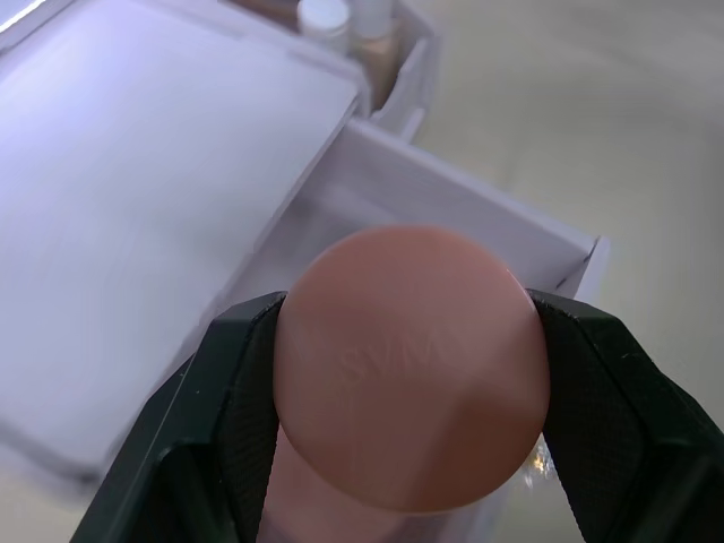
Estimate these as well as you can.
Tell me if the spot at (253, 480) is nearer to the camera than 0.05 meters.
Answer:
No.
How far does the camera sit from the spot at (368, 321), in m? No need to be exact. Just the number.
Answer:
0.08
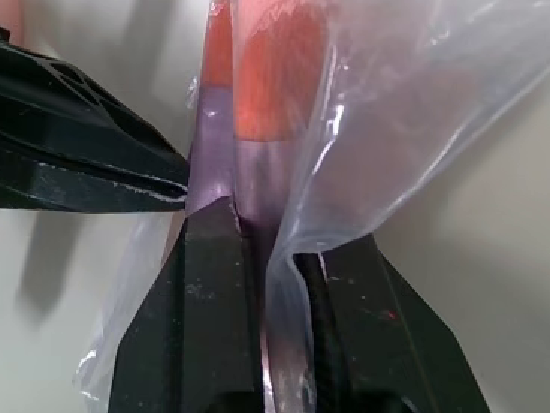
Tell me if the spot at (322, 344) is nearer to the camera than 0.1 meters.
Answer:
Yes.
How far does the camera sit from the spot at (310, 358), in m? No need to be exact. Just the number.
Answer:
0.07
